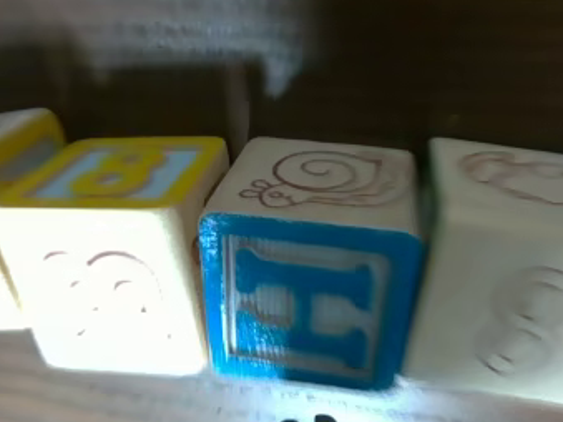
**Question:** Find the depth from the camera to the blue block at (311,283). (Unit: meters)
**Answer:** Close to 0.075 meters.

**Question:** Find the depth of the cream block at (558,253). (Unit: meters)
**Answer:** Close to 0.067 meters.

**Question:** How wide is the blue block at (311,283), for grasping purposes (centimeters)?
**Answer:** I'd estimate 3.0 centimeters.

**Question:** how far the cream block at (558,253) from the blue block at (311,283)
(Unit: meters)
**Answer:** Around 0.032 meters, point to point.

